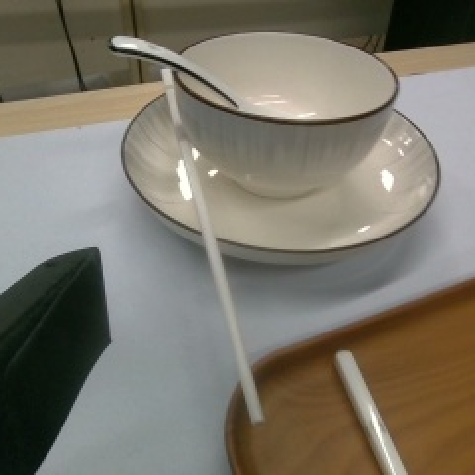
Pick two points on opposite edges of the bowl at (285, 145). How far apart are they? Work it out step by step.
Real span: about 9.7 cm
Opposite edges: (183, 114), (388, 114)
Apparent span = 388 - 183 = 205 px
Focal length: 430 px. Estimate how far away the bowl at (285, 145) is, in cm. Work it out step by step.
Distance from the camera = focal length * real span / apparent span = 430 * 9.7 / 205 = 20.3 cm
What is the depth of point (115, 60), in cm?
135.0
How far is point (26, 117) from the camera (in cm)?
35.7
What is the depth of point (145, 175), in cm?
24.3
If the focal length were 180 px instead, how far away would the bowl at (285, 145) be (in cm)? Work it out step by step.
Distance from the camera = focal length * real span / apparent span = 180 * 9.7 / 205 = 8.5 cm
